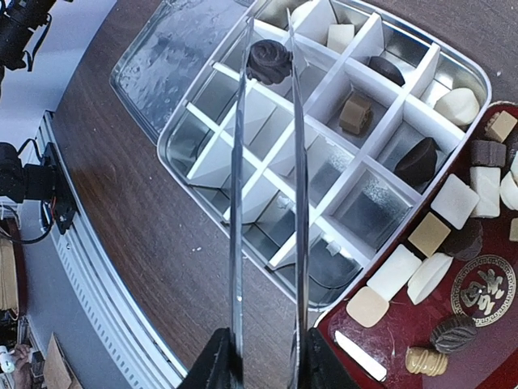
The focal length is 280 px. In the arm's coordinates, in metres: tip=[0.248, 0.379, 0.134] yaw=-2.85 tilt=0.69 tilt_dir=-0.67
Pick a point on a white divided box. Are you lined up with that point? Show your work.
White divided box: at (477, 77)
Where the gripper would land if lowered straight down: (332, 282)
Error right in the picture: about 0.112 m
Error up in the picture: about 0.122 m
Picture right, in the arm's axes = (cos(yaw), sin(yaw)) = (cos(-2.85), sin(-2.85)) = (-0.958, -0.287)
Picture up, in the arm's axes = (-sin(yaw), cos(yaw)) = (0.287, -0.958)
Move = error right * picture right + error up * picture up = 0.112 * (-0.958, -0.287) + 0.122 * (0.287, -0.958) = (-0.072, -0.149) m
New position = tip + move = (0.248, 0.379) + (-0.072, -0.149) = (0.176, 0.230) m
Length of the move = sqrt((-0.072)^2 + (-0.149)^2) = 0.165 m
Lined up (within 0.02 m)? 0.165 >= 0.02, so no
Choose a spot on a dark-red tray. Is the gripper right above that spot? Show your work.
Dark-red tray: at (388, 332)
Where the gripper would land if lowered straight down: (332, 282)
Error right in the picture: about 0.044 m
Error up in the picture: about -0.041 m
Picture right, in the arm's axes = (cos(yaw), sin(yaw)) = (cos(-2.85), sin(-2.85)) = (-0.958, -0.287)
Picture up, in the arm's axes = (-sin(yaw), cos(yaw)) = (0.287, -0.958)
Move = error right * picture right + error up * picture up = 0.044 * (-0.958, -0.287) + (-0.041) * (0.287, -0.958) = (-0.054, 0.027) m
New position = tip + move = (0.248, 0.379) + (-0.054, 0.027) = (0.194, 0.406) m
Length of the move = sqrt((-0.054)^2 + 0.027^2) = 0.060 m
Lined up (within 0.02 m)? 0.060 >= 0.02, so no
